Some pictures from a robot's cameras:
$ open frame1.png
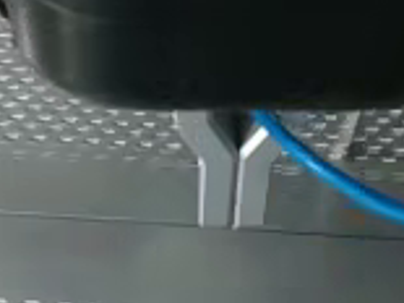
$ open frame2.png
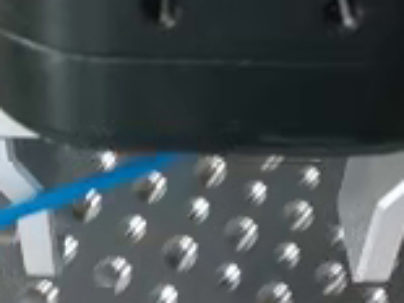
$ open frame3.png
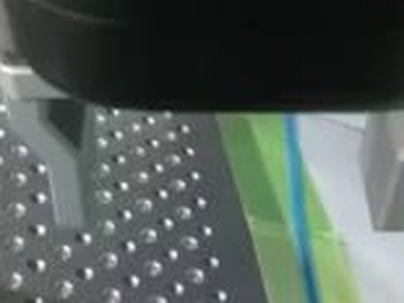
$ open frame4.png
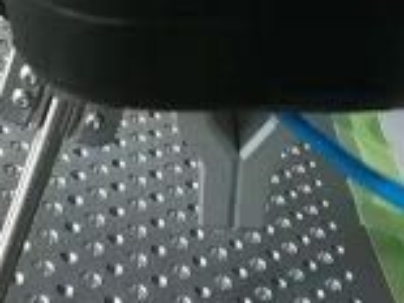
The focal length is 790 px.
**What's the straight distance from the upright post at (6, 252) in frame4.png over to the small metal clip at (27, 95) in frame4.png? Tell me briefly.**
They're about 55 mm apart.

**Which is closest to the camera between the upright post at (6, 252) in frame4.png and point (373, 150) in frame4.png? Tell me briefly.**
The upright post at (6, 252) in frame4.png is in front.

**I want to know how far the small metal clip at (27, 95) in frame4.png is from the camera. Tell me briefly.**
Around 198 mm.

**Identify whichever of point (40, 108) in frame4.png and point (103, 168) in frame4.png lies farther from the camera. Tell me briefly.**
It would be point (103, 168) in frame4.png.

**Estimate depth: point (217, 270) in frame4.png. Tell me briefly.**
Roughly 358 mm from the viewpoint.

